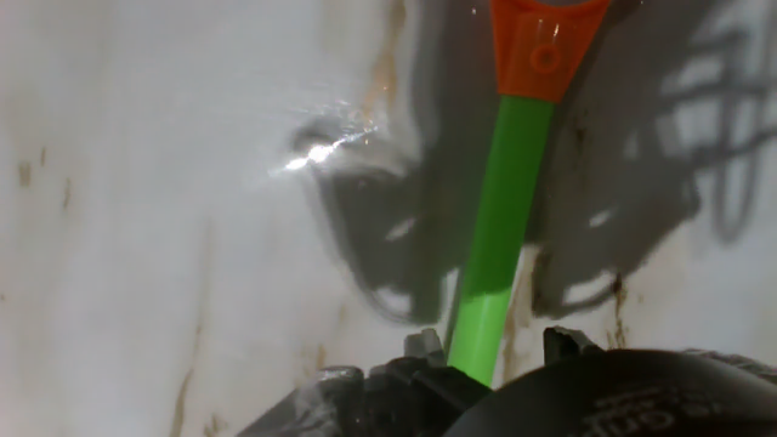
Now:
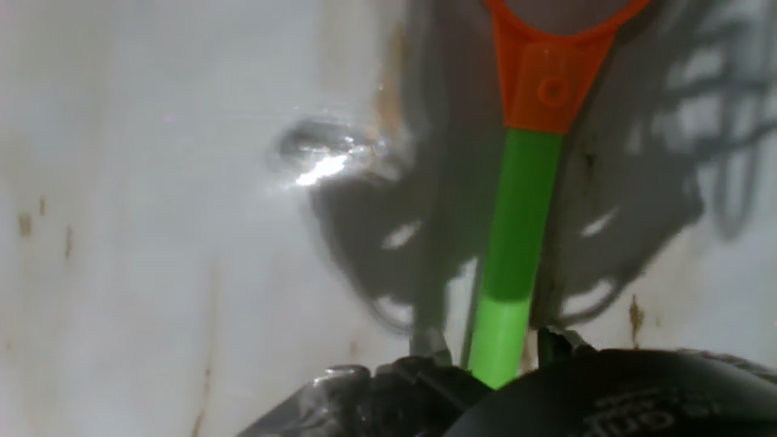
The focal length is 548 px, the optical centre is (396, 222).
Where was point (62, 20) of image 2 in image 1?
out of view
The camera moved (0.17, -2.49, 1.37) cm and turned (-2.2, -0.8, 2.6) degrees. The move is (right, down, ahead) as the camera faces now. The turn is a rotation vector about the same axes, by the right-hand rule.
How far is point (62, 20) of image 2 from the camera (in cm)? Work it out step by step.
Same point in image 1: out of view, so can't triangulate
Depth by eye ≈ 17.8 cm
